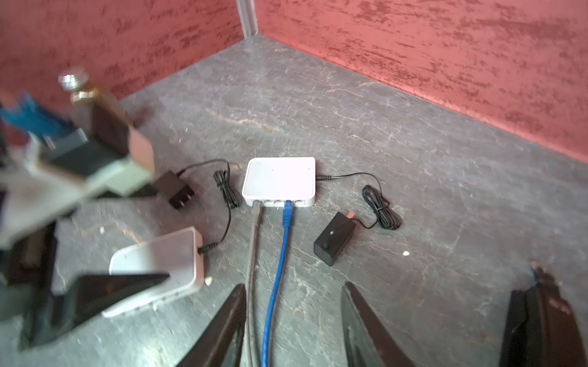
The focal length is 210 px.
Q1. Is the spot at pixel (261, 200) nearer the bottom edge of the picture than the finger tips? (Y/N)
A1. N.

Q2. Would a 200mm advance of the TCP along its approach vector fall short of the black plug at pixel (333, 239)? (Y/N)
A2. N

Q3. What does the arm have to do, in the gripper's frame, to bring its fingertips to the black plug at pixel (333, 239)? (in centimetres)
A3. It's 5.0cm to the right, 7.2cm down and 11.4cm forward in the gripper's frame.

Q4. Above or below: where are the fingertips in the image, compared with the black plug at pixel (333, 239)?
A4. In the image, the fingertips are below the black plug at pixel (333, 239).

